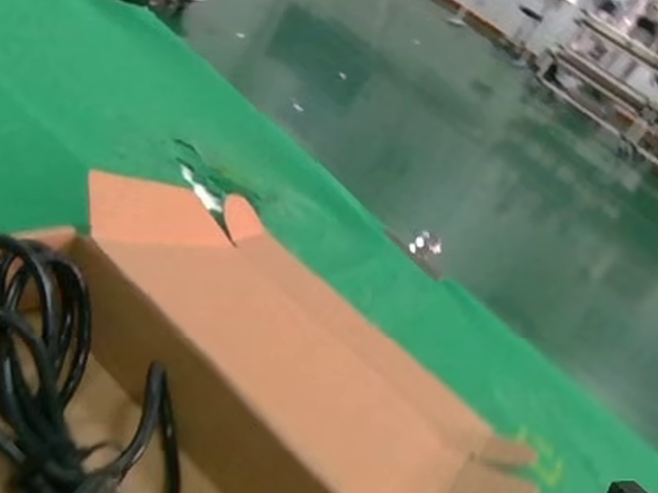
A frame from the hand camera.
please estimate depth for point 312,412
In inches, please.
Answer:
14.6in
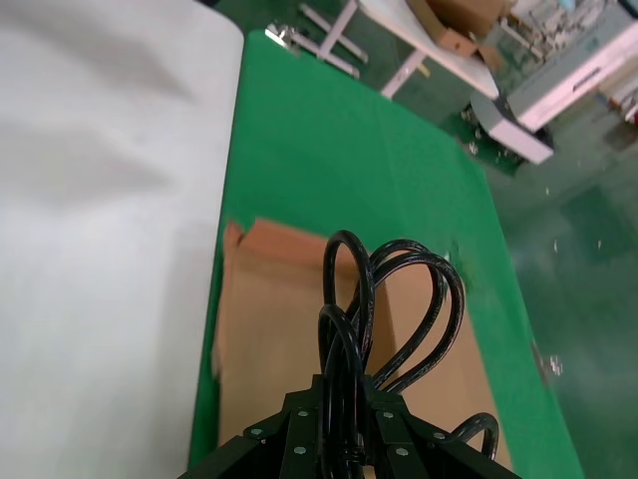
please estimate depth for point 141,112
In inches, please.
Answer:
18.9in
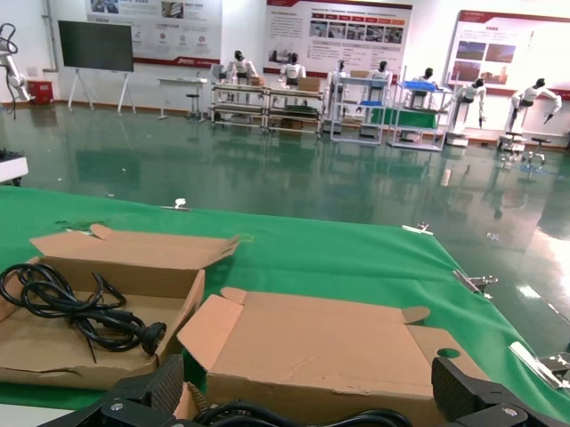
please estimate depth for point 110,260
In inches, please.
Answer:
20.3in
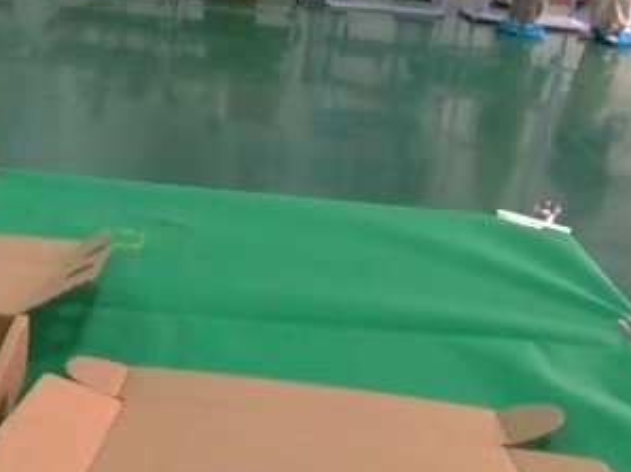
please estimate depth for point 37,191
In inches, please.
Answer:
32.0in
